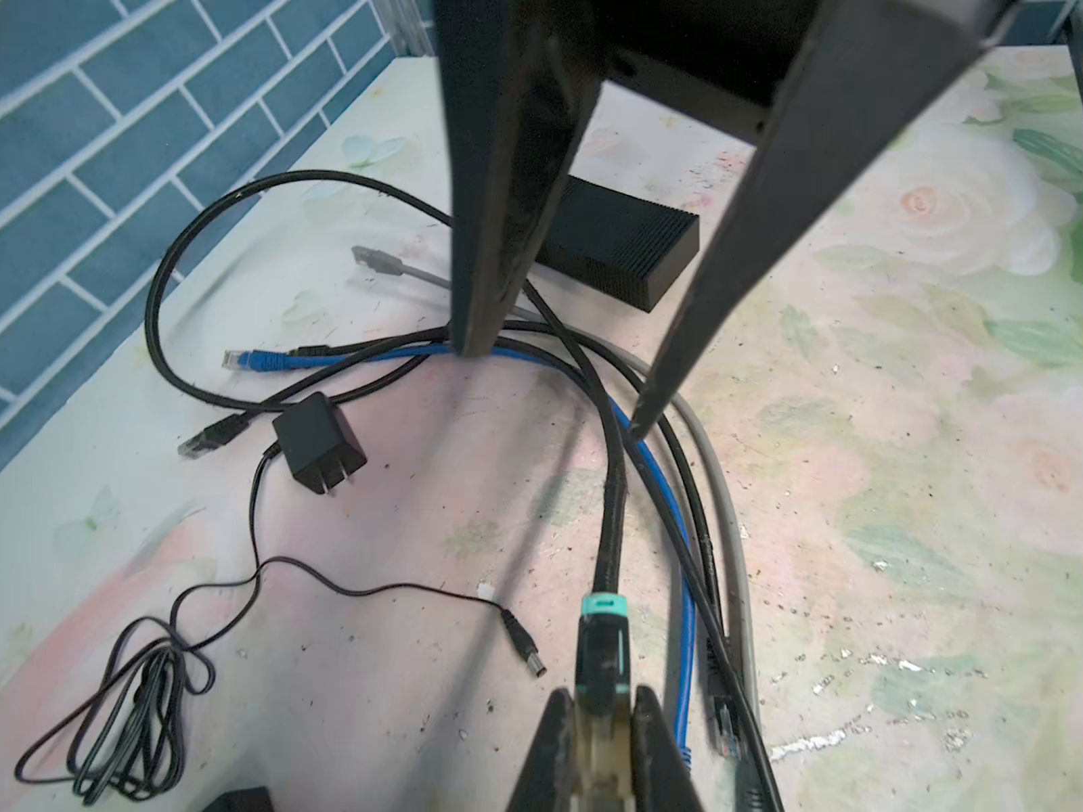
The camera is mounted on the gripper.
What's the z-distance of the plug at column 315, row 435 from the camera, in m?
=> Its depth is about 0.276 m.
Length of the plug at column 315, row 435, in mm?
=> Roughly 56 mm.
